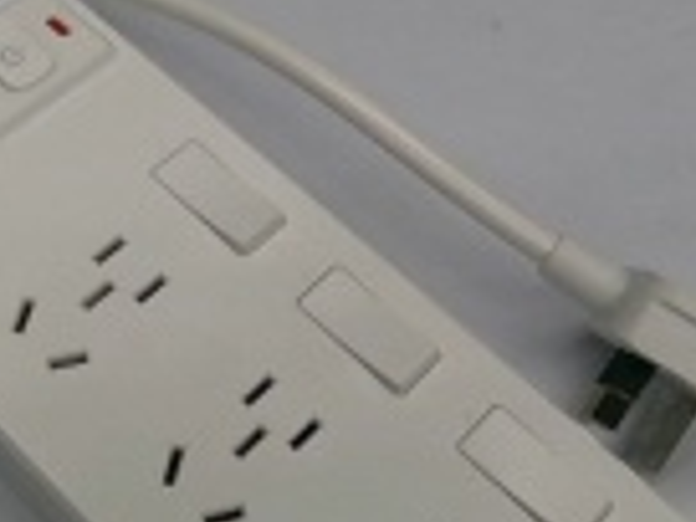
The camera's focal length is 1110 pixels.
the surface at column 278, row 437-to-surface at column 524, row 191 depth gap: 0.069 m
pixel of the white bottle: not in the image
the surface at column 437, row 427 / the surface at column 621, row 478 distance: 0.038 m
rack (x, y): not found
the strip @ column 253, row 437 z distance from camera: 0.218 m
